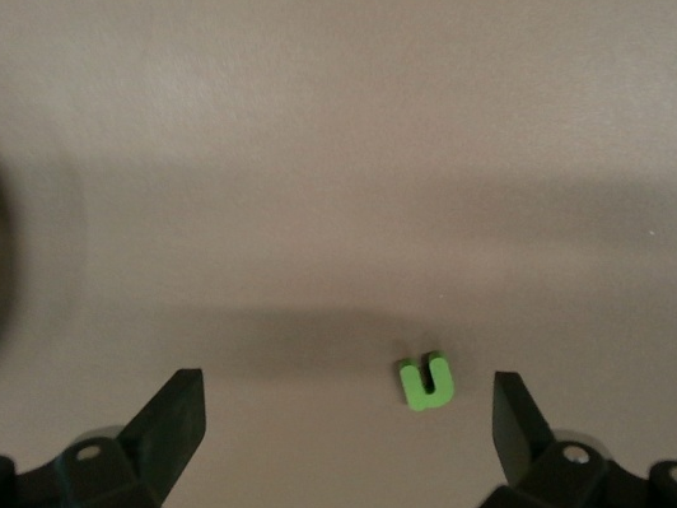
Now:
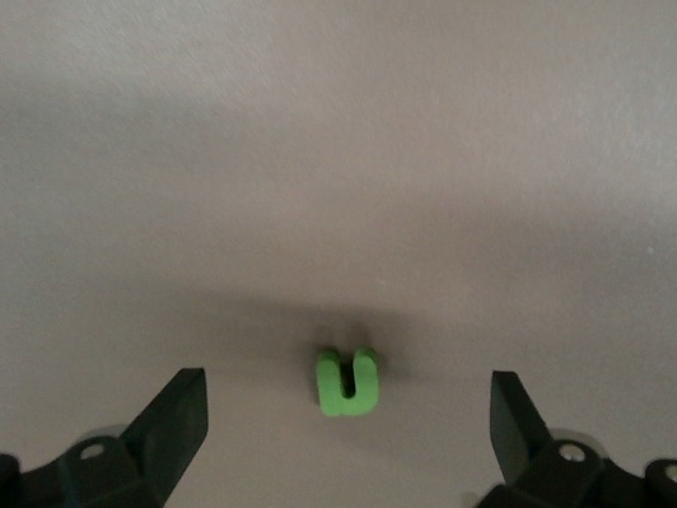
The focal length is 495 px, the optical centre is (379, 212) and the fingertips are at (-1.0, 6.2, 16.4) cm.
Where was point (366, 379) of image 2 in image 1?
[441, 375]
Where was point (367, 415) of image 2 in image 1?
[448, 406]
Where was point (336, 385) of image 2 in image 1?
[418, 384]
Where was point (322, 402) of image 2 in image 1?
[409, 401]
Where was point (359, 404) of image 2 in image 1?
[439, 397]
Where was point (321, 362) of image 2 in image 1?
[403, 367]
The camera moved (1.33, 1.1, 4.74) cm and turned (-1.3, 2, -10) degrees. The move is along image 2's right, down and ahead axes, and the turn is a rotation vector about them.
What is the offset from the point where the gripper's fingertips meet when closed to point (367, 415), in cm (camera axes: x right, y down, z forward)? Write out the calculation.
Same point in image 1: (448, 406)
Lens distortion: small
With the camera's turn undone = (448, 406) rotated by (1.3, -2, 10) degrees = (397, 400)
Parallax in x = 397 - 367 = 30 px
Pixels from centre = 397 - 379 = 18 px
Depth = (focal length · move right - pixels from centre · move ahead) / parallax = (495 · 1.33 - 18 · 4.74) / 30 = (658.35 - 85.32) / 30 = 573.03 / 30 = 19.1 cm
Right of the camera = (x - centre x) · depth / focal length = (367 - 379) · 19.1 / 495 = -0.5 cm
Down from the camera = (y - centre y) · depth / focal length = (415 - 212) · 19.1 / 495 = 7.8 cm
From the fingertips = (right, down, depth) - fingertips = (-0.5, 7.8, 19.1) - (-1.0, 6.2, 16.4) = (0.5, 1.6, 2.7) cm
Between the fingers? no
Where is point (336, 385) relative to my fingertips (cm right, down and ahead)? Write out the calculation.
Same point in image 1: (418, 384)
Lens distortion: small
With the camera's turn undone = (418, 384) rotated by (1.3, -2, 10) degrees = (371, 374)
Parallax in x = 371 - 336 = 35 px
Pixels from centre = 371 - 379 = -8 px
Depth = (focal length · move right - pixels from centre · move ahead) / parallax = (495 · 1.33 - (-8) · 4.74) / 35 = (658.35 - (-37.92)) / 35 = 696.27 / 35 = 19.9 cm
Right of the camera = (x - centre x) · depth / focal length = (336 - 379) · 19.9 / 495 = -1.7 cm
Down from the camera = (y - centre y) · depth / focal length = (385 - 212) · 19.9 / 495 = 7.0 cm
From the fingertips = (right, down, depth) - fingertips = (-1.7, 7.0, 19.9) - (-1.0, 6.2, 16.4) = (-0.7, 0.8, 3.5) cm
Between the fingers? no
